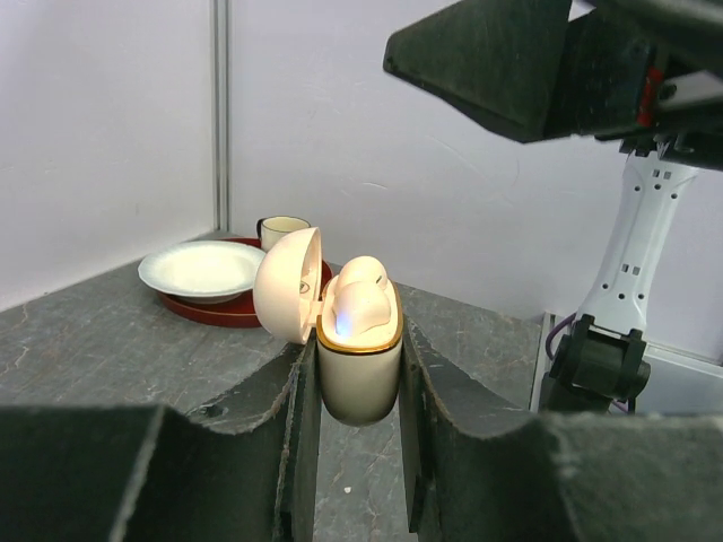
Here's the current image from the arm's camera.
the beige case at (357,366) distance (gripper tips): 4.1 cm
